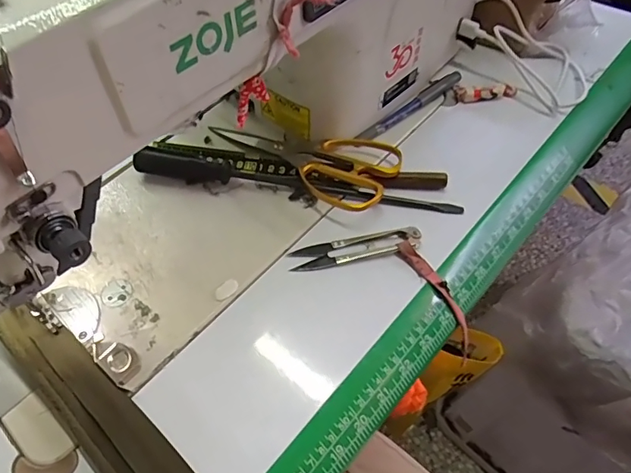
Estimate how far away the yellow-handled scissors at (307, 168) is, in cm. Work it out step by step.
Edges: (214, 132), (399, 148)
Real size parallel to the image plane ≈ 16.5 cm
Size in pixels = √((399 - 214)² + (148 - 132)²) = 186 px
Focal length ≈ 490 px
Distance from the camera = focal length × real size / size in pixels = 490 × 16.5 / 186 = 43.5 cm
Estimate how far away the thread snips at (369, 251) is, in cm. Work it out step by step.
Edges: (291, 269), (420, 240)
Real size parallel to the image plane ≈ 10.3 cm
Size in pixels = √((420 - 291)² + (269 - 240)²) = 132 px
Distance from the camera = focal length × real size / size in pixels = 490 × 10.3 / 132 = 38.2 cm
